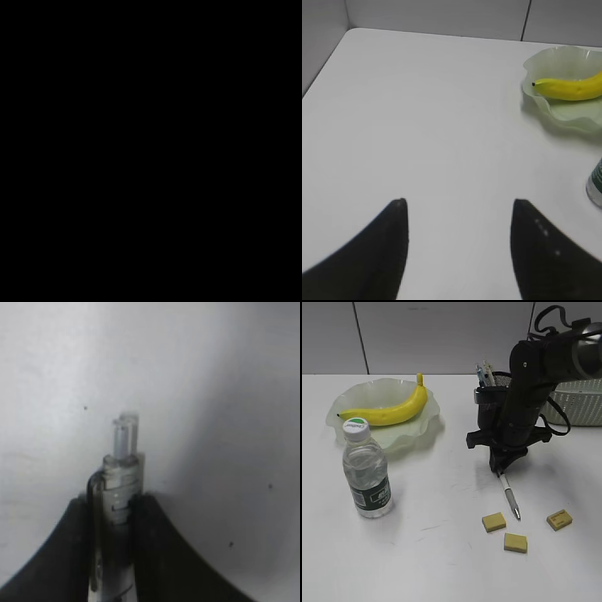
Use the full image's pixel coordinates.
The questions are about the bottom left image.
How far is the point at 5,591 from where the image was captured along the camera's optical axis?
0.069 metres

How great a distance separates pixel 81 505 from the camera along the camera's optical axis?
0.107 metres

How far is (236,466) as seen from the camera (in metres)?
0.106

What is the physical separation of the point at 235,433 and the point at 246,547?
0.035 meters

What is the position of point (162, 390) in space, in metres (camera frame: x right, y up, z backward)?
(0.003, 0.016, -0.098)

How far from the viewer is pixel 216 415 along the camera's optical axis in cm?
10.0

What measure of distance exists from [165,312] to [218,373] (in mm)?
20

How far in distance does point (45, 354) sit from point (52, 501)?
4.1cm

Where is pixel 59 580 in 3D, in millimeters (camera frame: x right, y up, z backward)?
(-18, -25, -74)

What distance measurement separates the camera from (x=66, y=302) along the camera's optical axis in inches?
3.56

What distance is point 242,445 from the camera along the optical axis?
0.339 feet

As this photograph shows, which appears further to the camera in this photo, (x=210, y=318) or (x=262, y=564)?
(x=262, y=564)

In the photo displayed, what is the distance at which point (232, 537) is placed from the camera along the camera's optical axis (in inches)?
4.45

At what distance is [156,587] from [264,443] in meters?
0.047

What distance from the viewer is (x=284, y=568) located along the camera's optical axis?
0.379 ft

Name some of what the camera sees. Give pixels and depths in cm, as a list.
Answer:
- white pen [123, 479]: 10.2 cm

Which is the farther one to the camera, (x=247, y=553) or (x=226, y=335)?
(x=247, y=553)
